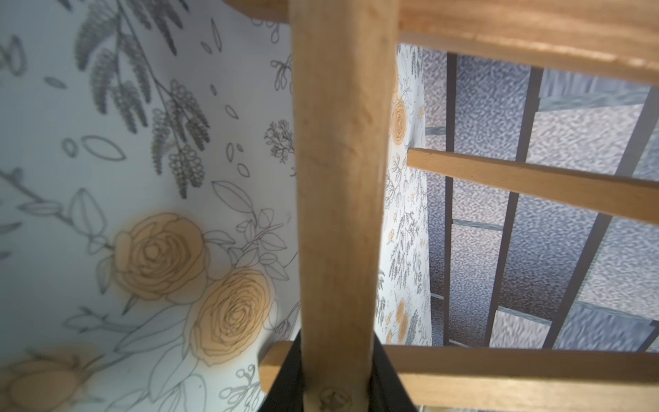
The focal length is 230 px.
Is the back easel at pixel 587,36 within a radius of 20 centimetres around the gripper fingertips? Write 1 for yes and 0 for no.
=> 1
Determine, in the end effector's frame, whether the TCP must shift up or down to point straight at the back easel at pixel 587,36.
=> up
